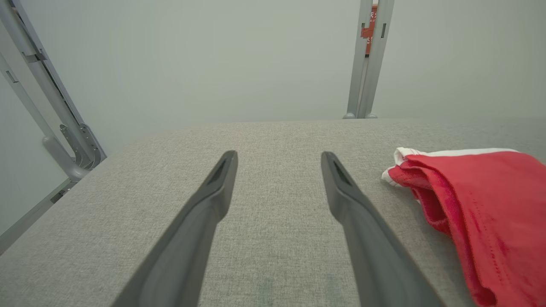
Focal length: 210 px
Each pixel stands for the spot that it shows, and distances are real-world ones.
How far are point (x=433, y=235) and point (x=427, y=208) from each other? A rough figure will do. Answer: About 0.03 m.
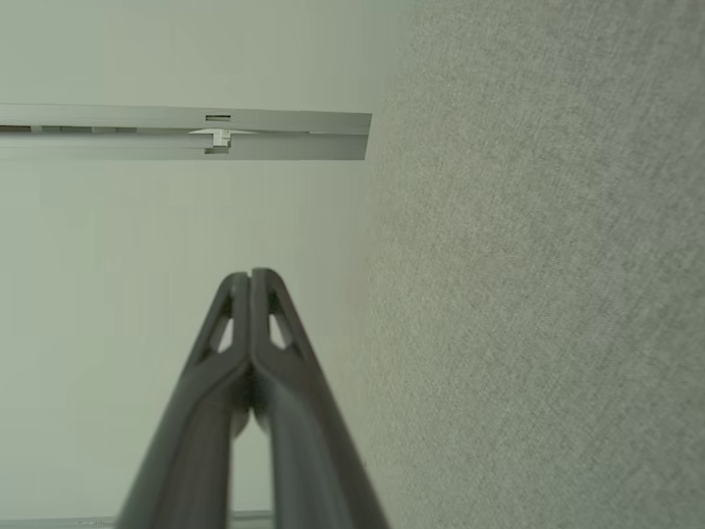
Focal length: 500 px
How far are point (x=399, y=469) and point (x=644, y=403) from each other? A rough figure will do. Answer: About 0.20 m.
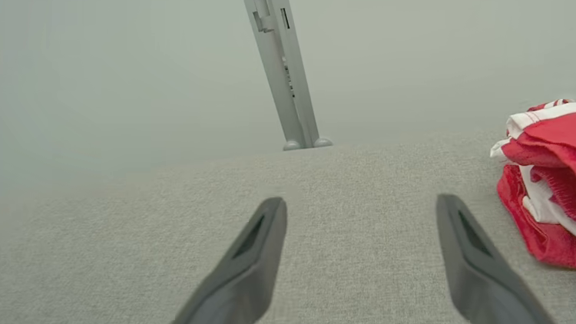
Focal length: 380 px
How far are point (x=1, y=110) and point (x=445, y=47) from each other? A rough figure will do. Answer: About 0.97 m.
